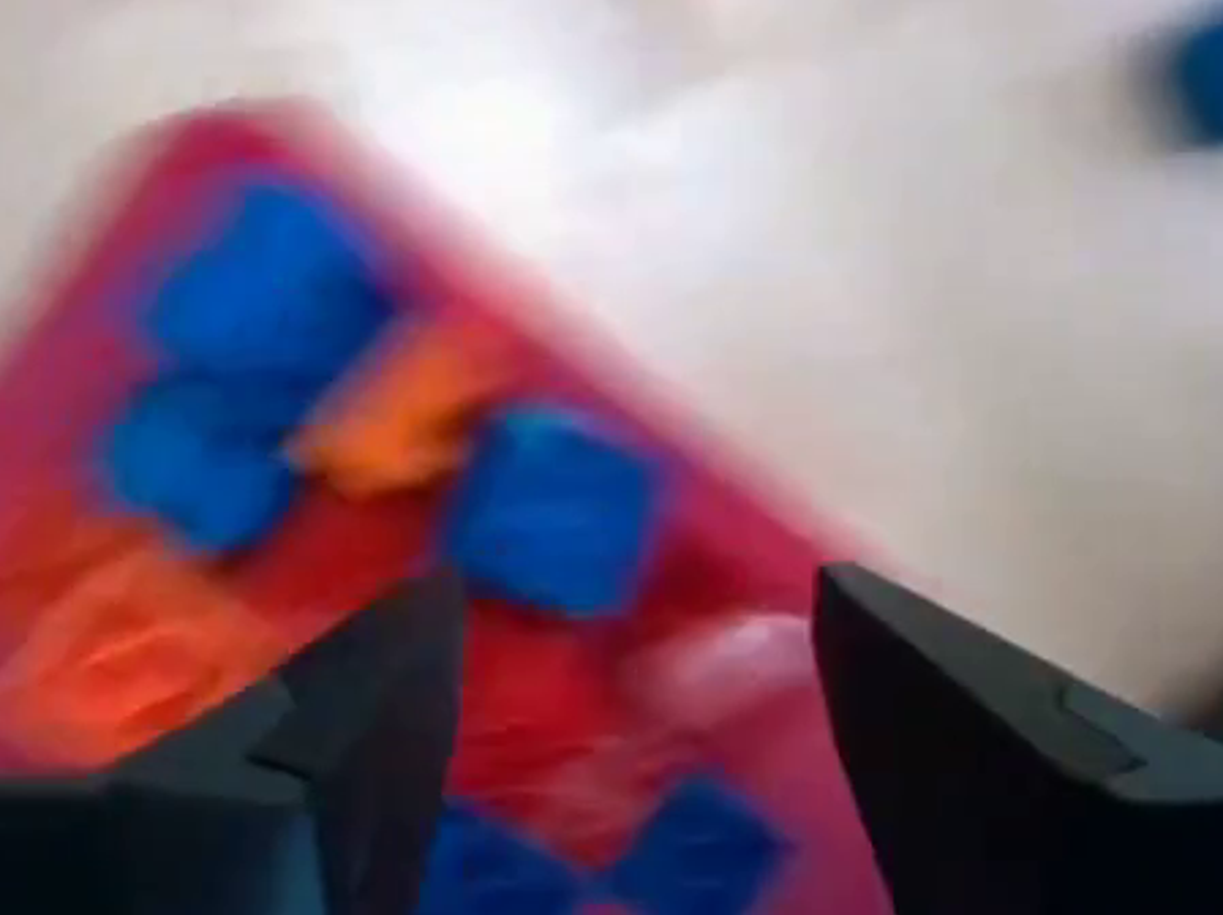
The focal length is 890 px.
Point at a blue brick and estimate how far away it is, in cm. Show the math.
Location: (273, 303)
Edges: (224, 371), (339, 215)
Size in pixels = sqrt((339 - 224)**2 + (371 - 215)**2) = 194 px
Actual size ~ 3.0 cm
Depth = focal length * actual size / size in pixels = 890 * 3.0 / 194 = 13.8 cm
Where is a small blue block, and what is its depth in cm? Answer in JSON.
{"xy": [559, 491], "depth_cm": 14.9}
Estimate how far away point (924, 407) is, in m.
0.21
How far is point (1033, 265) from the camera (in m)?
0.22
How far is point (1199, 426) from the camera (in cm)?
22.6
